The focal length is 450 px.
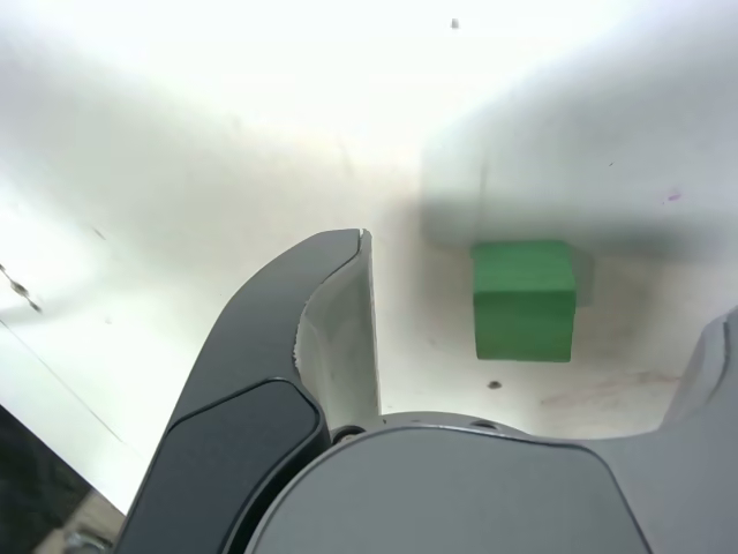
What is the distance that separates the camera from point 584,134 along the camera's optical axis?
0.584ft

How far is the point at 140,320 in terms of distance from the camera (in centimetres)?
30.9

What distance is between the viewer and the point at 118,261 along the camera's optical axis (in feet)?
0.917

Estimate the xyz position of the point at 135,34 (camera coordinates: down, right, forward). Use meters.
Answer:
(-0.106, -0.100, 0.195)

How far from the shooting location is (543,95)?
0.173 metres

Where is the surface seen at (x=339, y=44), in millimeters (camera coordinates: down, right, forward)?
(-93, -10, 179)

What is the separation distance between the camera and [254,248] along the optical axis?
24.9 centimetres

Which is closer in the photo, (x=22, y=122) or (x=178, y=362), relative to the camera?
(x=22, y=122)

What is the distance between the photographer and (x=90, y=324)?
12.80 inches

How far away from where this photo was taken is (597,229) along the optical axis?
199 millimetres

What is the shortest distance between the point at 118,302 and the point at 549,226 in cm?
27.3

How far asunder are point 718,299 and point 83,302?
1.232 feet

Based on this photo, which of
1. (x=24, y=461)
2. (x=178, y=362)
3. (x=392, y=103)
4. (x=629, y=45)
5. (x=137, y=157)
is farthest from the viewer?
(x=24, y=461)

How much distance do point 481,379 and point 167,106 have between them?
0.223 metres

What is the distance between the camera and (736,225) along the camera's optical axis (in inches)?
7.28

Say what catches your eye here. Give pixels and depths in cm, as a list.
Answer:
- green cube (522,299): 18.1 cm

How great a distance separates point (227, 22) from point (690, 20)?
170 millimetres

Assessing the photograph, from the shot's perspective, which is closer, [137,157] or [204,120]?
[204,120]
